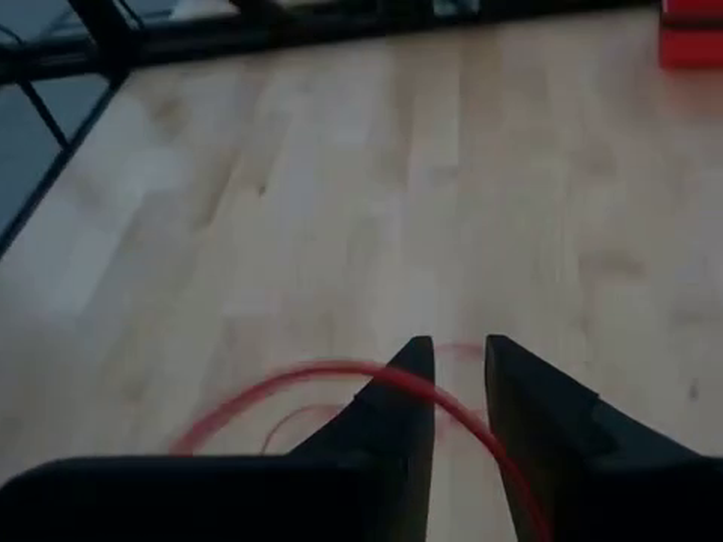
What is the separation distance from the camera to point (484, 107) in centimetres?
44.5

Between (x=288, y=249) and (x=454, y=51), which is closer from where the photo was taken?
(x=288, y=249)

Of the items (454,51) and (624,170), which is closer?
(624,170)

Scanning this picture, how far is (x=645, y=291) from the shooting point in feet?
0.990

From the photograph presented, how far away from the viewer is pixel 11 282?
0.456m

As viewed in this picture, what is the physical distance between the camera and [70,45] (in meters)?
0.678

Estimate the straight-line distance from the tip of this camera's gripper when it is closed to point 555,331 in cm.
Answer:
22.0

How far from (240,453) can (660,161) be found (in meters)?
0.371

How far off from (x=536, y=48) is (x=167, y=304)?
422 millimetres

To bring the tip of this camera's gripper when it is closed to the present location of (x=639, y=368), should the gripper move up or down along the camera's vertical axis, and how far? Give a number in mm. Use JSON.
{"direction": "down", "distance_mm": 39}

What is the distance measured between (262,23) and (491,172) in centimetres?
36.3

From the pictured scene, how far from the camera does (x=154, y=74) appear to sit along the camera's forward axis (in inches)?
24.58

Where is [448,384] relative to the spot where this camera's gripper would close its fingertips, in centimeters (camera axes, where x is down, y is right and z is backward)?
(5.2, 3.2, -19.2)

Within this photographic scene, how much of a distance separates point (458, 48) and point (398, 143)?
0.154m

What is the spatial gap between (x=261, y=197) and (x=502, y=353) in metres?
0.380

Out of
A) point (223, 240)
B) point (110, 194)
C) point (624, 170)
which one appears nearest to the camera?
point (624, 170)

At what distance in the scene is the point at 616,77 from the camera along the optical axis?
1.403ft

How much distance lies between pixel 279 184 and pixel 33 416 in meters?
0.252

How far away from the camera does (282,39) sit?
58.4 cm

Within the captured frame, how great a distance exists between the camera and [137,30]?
0.636m

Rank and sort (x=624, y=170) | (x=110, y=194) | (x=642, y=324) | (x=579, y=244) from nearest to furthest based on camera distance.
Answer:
(x=642, y=324) → (x=579, y=244) → (x=624, y=170) → (x=110, y=194)

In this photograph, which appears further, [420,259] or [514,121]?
[514,121]

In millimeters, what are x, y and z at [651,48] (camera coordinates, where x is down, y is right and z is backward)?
(-214, 279, -440)

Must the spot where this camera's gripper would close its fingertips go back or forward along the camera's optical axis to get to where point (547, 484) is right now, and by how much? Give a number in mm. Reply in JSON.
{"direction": "back", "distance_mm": 43}

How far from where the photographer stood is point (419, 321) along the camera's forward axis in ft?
1.088

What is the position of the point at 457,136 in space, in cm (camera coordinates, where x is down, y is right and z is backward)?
(-12.1, 8.6, -43.1)

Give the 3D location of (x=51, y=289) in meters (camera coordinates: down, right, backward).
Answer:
(0.016, -0.259, -0.438)
